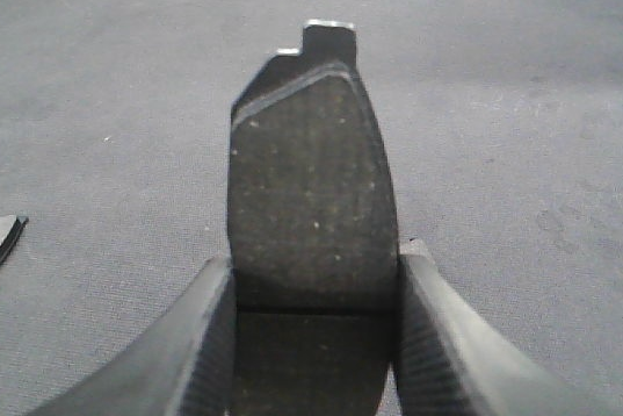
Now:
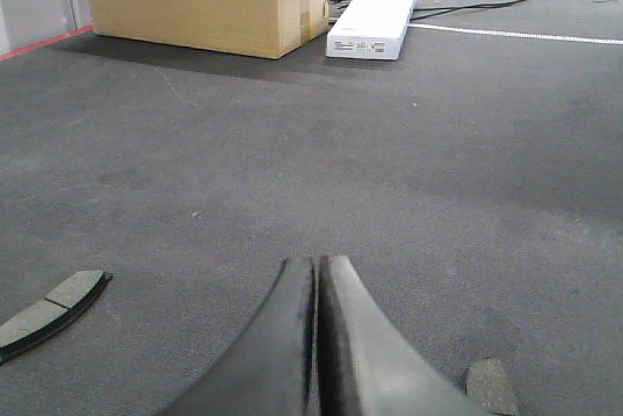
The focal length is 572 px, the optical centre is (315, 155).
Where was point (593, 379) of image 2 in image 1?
[509, 242]
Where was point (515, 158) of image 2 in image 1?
[430, 31]
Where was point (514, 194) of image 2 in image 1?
[430, 70]
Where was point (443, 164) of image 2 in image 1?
[360, 47]
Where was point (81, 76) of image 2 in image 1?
out of view
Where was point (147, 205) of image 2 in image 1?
[54, 136]
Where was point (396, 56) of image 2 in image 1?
out of view
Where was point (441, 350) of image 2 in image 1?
hidden
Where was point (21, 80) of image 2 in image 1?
out of view
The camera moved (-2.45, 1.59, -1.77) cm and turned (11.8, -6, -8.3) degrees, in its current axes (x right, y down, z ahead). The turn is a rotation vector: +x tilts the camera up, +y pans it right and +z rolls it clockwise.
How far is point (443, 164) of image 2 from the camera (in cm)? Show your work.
Match in image 1: (360, 47)
Lens distortion: small
Without the rotation = (360, 47) rotated by (-11.8, 6, 8.3) degrees = (426, 177)
Disparity in x = 426 - 443 = -17 px
Pixels from centre = 426 - 315 = 111 px
Depth = (focal length × move right - pixels from centre × move ahead) / disparity = (572 × (-2.45) - 111 × (-1.77)) / (-17) = (-1401.4 - (-196.47)) / (-17) = -1204.93 / (-17) = 70.9 cm
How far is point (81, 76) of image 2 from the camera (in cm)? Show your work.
Match in image 1: out of view, so can't triangulate
Depth by eye ≈ 103.9 cm
